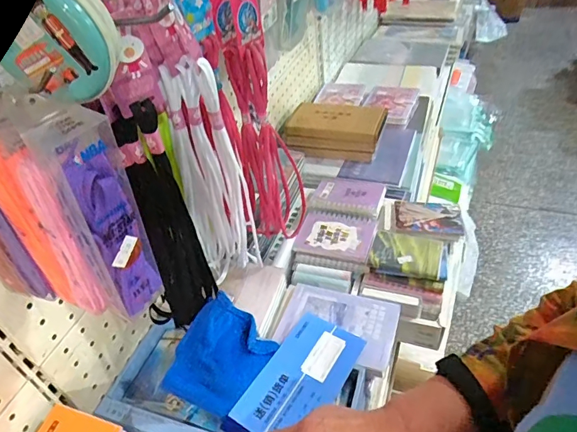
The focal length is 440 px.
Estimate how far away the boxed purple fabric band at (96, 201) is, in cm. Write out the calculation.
Edge pixels: (50, 101), (157, 296)
Real size ≈ 14.1 cm
Size in pixels = √((157 − 50)² + (296 − 101)²) = 222 px
Depth = focal length × real size / size in pixels = 440 × 14.1 / 222 = 27.9 cm
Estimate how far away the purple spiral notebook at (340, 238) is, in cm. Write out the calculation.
Edge pixels: (295, 238), (370, 251)
Real size ≈ 11.8 cm
Size in pixels = √((370 − 295)² + (251 − 238)²) = 76 px
Depth = focal length × real size / size in pixels = 440 × 11.8 / 76 = 68.3 cm
